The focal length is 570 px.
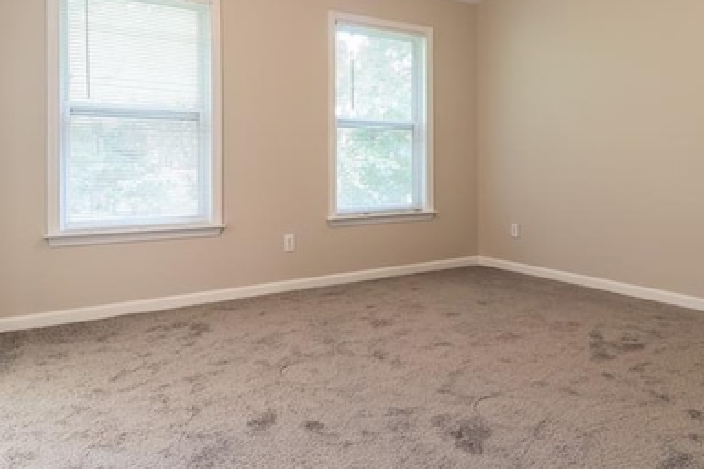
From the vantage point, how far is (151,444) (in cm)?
195

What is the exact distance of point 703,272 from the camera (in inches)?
139

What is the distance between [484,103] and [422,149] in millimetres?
733

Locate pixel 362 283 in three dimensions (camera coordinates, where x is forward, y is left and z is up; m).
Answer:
(4.34, -0.08, -0.35)

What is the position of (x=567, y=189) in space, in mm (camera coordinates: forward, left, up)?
(4246, -1632, 348)

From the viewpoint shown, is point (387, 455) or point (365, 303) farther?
point (365, 303)

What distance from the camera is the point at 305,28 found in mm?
3943

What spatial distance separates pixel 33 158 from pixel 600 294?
12.0 feet

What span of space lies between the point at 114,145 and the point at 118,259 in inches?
26.6

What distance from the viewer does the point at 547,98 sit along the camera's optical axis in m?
4.32

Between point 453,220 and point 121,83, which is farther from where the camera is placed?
point 453,220

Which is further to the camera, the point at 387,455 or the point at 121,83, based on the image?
the point at 121,83

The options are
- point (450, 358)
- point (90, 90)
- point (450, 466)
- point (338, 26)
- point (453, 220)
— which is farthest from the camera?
point (453, 220)

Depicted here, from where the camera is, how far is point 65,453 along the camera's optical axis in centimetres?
190

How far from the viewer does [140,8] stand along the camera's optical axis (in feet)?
11.0

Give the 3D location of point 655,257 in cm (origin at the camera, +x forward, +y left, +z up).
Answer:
(375, -201, -14)

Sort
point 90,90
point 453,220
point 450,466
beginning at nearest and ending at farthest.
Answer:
point 450,466 → point 90,90 → point 453,220

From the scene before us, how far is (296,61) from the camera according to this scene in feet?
12.9

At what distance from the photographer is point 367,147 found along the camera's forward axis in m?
4.41

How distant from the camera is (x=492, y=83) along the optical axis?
15.6ft

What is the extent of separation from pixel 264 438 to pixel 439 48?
360cm

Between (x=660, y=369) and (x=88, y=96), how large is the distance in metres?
3.30

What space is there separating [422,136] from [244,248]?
1.76m
